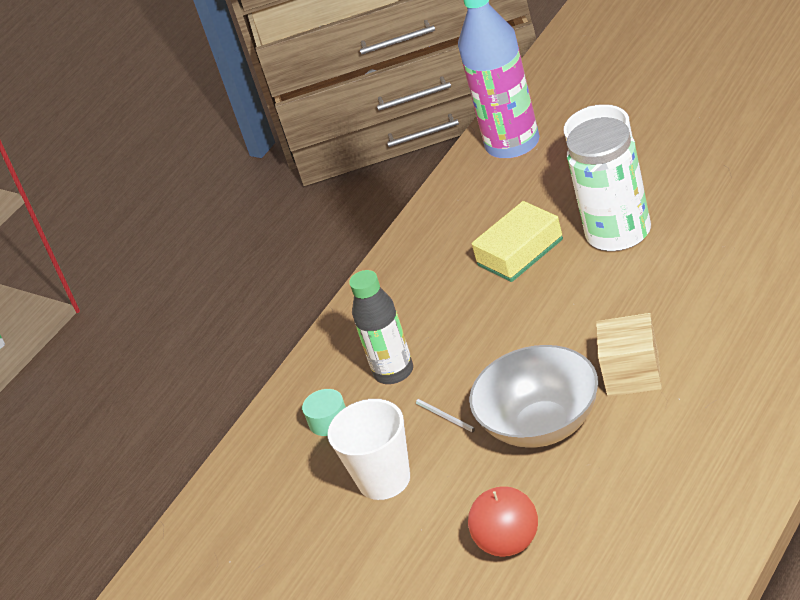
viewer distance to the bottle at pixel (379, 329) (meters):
2.03
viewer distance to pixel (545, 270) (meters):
2.16
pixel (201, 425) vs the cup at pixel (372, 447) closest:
cup at pixel (372, 447)
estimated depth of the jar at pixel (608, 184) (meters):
2.09
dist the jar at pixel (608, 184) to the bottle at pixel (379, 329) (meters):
0.30
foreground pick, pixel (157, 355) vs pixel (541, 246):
pixel (541, 246)
